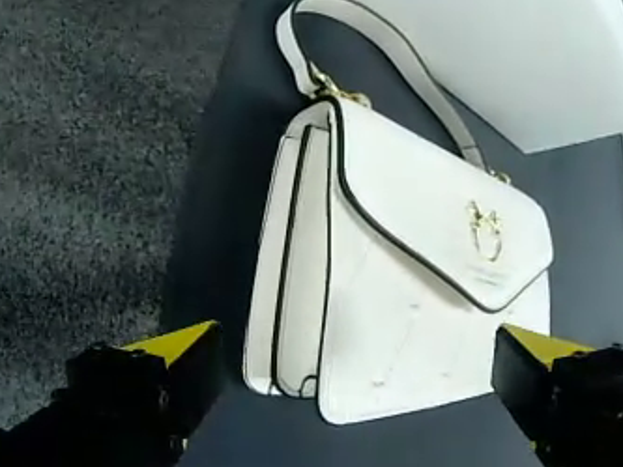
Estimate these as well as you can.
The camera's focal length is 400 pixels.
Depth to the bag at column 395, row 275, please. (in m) 0.157 m
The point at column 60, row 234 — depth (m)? 0.144 m
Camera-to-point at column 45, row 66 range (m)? 0.139 m
